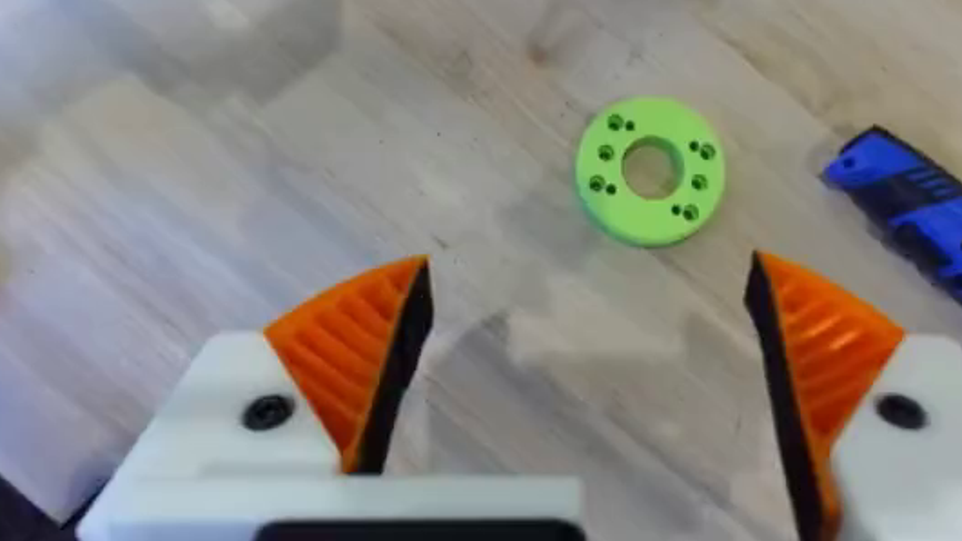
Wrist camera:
Prompt: Check whether the width of the green disc is under 210 mm.
Response: yes

Prompt: How far back from the lens is the green disc? A rough figure will do. Tell me briefly.
Response: About 384 mm.

